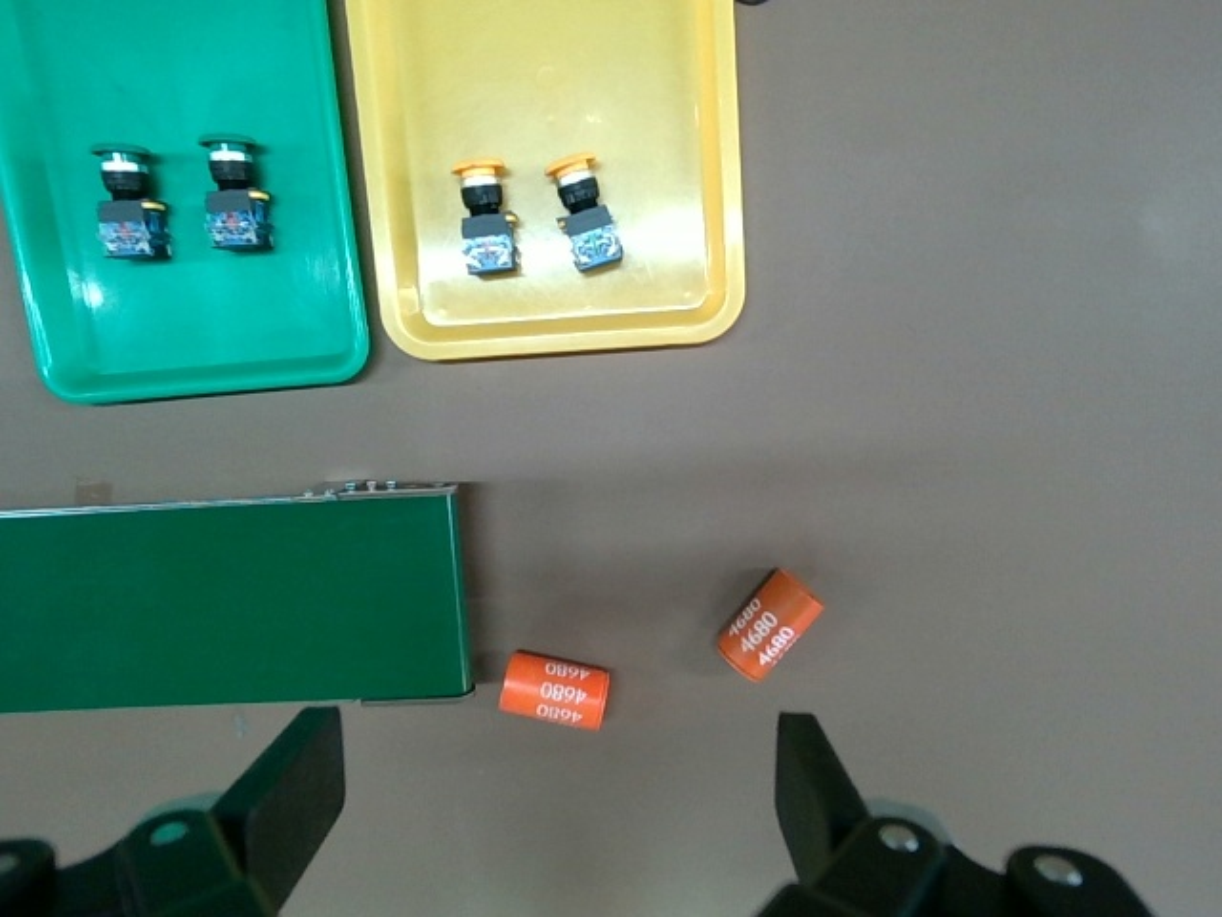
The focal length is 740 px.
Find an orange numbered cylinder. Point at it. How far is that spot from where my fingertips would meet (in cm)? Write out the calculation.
Where the fingertips would meet: at (567, 730), depth ≈ 16.4 cm
Orange numbered cylinder: at (783, 606), depth ≈ 56.1 cm
Forward = object depth − fingertip depth = 56.1 − 16.4 = 39.7 cm
Right of the fingertips ≈ 13.8 cm
Down from the fingertips ≈ 5.0 cm
Total distance = √(forward² + right² + down²) = √(39.7² + 13.8² + 5.0²) = 42.3 cm
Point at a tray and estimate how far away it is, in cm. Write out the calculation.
Location: (541, 81)
Edge pixels: (366, 181), (738, 165)
Apparent size = √((738 − 366)² + (181 − 165)²) = 372 px
True size ≈ 26.6 cm
Depth = focal length × true size / apparent size = 740 × 26.6 / 372 = 52.9 cm
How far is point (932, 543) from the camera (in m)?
0.582
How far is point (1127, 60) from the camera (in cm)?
52.3
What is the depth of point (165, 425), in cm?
57.9
